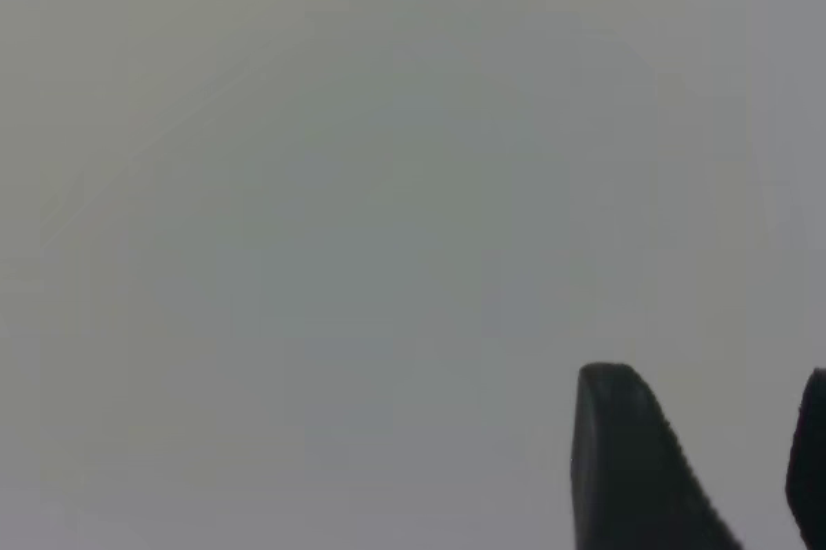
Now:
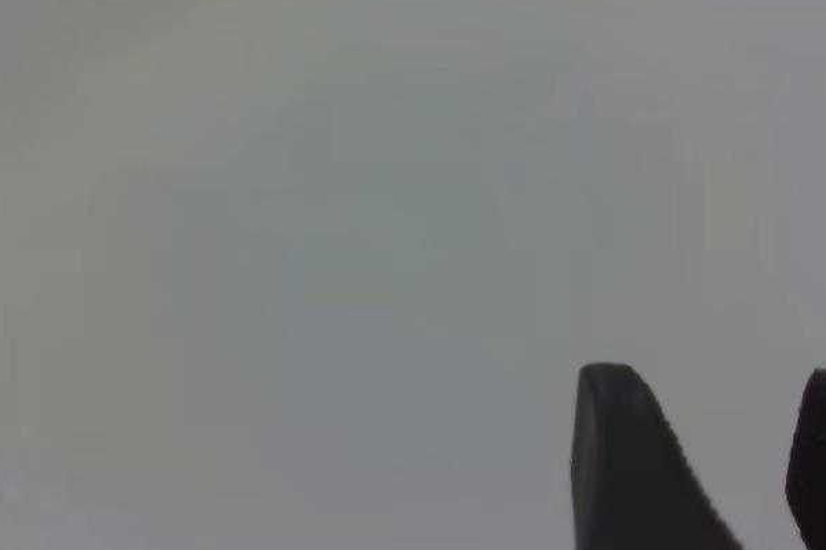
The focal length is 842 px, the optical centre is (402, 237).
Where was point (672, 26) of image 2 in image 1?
out of view
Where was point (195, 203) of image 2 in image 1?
out of view
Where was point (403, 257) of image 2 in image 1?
[117, 82]
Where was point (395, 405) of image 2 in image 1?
[137, 266]
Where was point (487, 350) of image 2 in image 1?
[241, 181]
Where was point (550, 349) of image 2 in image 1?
[317, 166]
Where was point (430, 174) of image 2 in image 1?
out of view
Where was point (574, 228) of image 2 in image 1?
[325, 11]
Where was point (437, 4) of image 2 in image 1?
out of view
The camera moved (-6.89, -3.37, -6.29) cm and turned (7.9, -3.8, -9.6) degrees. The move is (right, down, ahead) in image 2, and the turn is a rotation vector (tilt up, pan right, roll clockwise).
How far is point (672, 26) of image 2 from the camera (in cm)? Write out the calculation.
In image 1: out of view, so can't triangulate
Estimated depth ≈ 36.7 cm
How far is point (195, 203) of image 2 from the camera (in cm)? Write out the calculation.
In image 1: out of view, so can't triangulate
Estimated depth ≈ 36.7 cm
